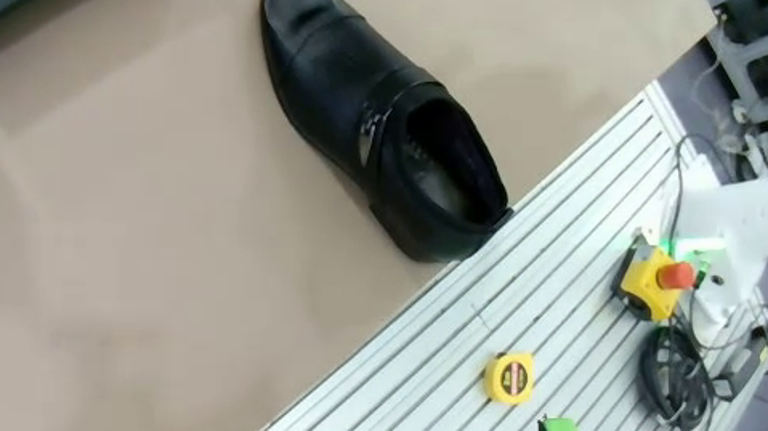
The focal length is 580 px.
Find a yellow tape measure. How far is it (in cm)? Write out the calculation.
Location: (509, 377)
Opposite edges: (509, 353), (509, 404)
Size in pixels = 404 - 353 = 51 px
Actual size ≈ 6.0 cm
Depth = focal length × actual size / size in pixels = 580 × 6.0 / 51 = 68.2 cm
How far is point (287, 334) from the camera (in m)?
0.438
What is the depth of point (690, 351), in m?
0.782
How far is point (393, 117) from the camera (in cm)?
39.3
